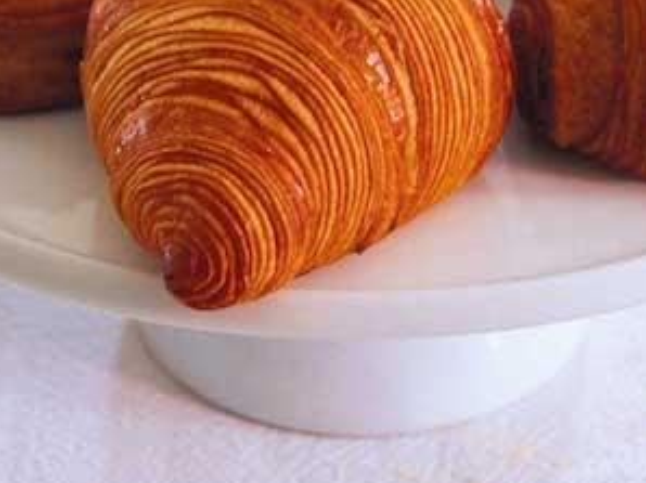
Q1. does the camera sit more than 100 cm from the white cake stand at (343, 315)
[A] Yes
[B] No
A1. B

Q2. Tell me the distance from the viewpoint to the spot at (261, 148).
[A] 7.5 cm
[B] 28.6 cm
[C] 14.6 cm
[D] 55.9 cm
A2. D

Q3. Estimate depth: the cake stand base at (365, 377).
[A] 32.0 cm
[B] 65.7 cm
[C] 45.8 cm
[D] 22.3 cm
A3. B

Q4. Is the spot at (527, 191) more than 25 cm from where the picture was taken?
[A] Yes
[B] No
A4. A

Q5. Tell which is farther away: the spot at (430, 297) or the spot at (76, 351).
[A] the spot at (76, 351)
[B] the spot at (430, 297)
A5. A

